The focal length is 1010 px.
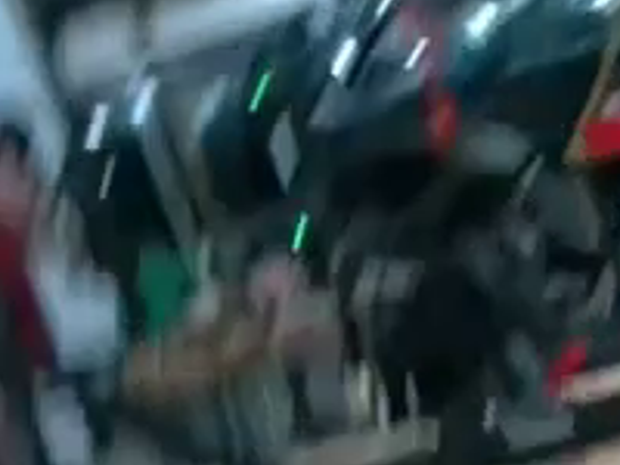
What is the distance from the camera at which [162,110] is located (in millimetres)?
3082

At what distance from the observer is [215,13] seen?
342.5cm

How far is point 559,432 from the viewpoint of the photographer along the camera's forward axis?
734 mm

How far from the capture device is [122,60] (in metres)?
3.398
